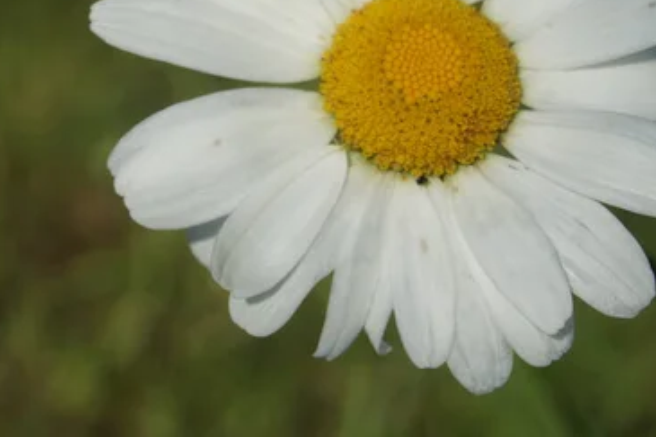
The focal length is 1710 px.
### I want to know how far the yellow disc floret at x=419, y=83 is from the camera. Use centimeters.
Maybe 13.4 cm.

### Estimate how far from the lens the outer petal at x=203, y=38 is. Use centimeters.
It's about 13.5 cm away.

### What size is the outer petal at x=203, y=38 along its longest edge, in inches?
Roughly 0.7 in at its longest.

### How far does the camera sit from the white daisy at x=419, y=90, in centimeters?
The white daisy at x=419, y=90 sits about 13.4 cm away.

